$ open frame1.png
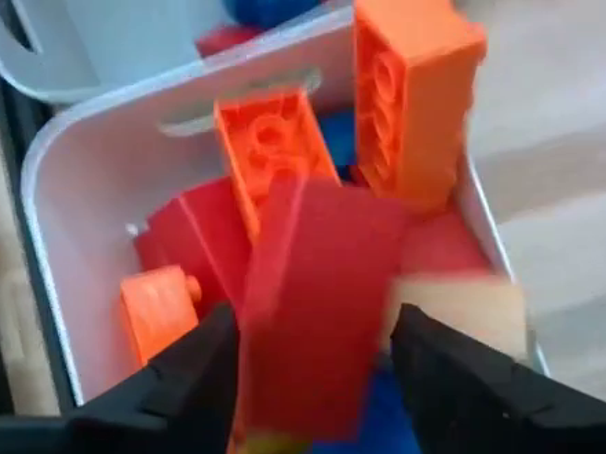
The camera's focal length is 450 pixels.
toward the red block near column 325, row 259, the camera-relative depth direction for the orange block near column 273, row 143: closer
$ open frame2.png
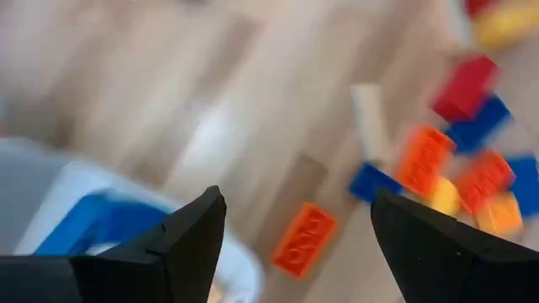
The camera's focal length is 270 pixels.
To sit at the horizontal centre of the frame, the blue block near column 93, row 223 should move right.
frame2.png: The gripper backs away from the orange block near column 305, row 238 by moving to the left.
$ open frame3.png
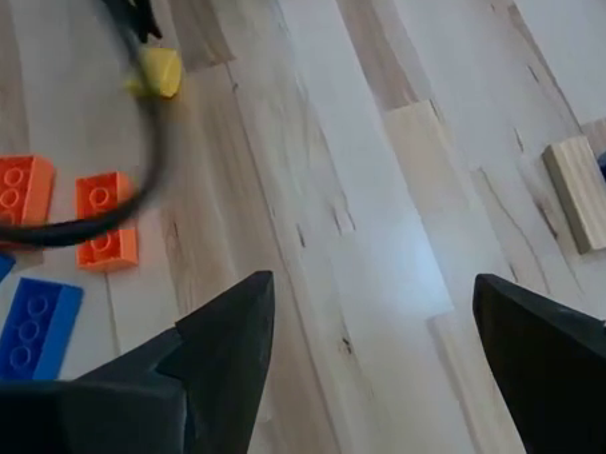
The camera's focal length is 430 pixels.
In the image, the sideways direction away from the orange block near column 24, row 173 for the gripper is right.
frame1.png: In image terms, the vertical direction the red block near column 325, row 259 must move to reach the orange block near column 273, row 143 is up.
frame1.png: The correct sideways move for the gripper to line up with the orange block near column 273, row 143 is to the left.
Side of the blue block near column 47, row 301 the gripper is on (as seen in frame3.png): right
